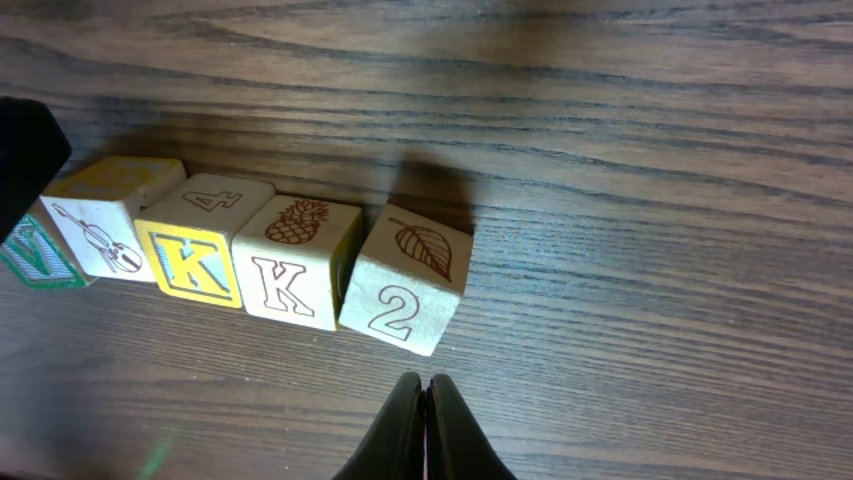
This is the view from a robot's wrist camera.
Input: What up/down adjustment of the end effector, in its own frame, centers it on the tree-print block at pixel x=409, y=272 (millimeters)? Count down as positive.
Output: -15
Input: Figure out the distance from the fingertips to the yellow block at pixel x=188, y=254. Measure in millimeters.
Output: 82
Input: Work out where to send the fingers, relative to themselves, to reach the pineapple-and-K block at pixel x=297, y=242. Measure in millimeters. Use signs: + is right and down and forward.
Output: -35, -19, +39
